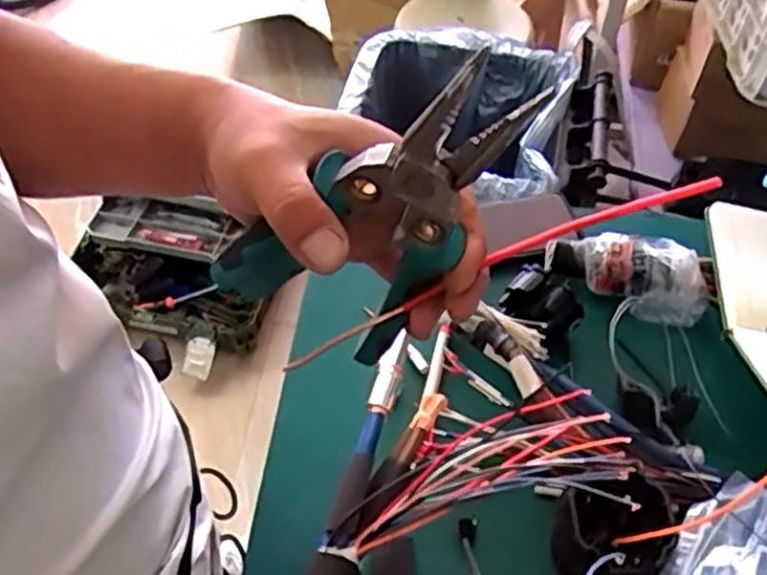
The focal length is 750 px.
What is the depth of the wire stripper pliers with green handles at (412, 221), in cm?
31.2
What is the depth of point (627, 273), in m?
0.649
